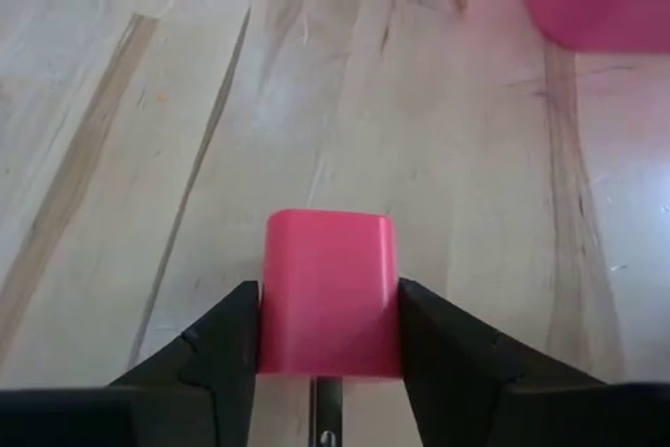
Operator: What left-right and up-down translation of the end effector aligns it with the pink cube at 329,293, leaving depth alone?
Robot: Left: 0.3 centimeters, then up: 1.1 centimeters
